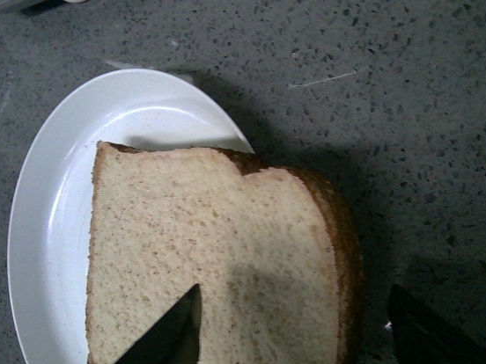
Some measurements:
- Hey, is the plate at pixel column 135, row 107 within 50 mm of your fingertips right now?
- no
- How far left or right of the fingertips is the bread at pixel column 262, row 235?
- left: 7 mm
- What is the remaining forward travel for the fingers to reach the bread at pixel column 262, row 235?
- 9 mm
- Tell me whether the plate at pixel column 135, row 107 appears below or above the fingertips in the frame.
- above
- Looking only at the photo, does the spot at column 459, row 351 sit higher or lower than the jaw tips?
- lower
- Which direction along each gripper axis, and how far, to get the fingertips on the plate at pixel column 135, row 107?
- left: 68 mm, up: 31 mm and forward: 94 mm
